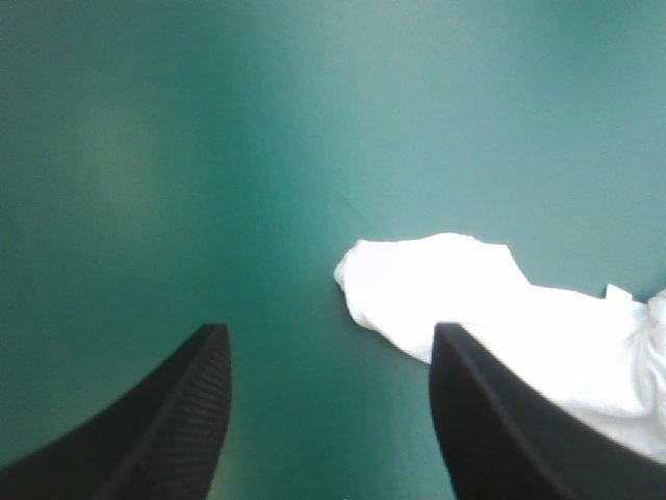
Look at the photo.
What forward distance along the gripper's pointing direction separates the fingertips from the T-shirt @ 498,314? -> 17.2 cm
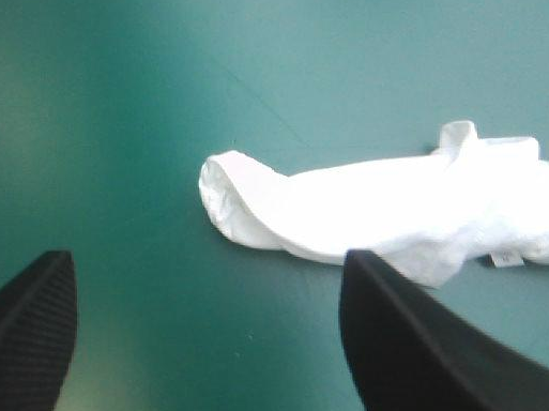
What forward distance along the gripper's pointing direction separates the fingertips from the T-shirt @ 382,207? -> 18.7 cm
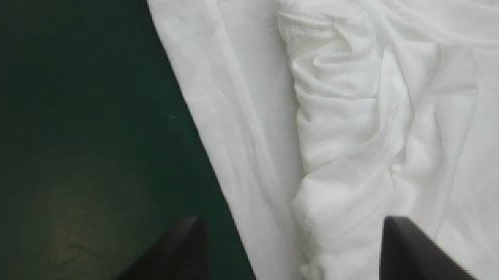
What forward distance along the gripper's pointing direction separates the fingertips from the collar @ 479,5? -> 16.7 cm
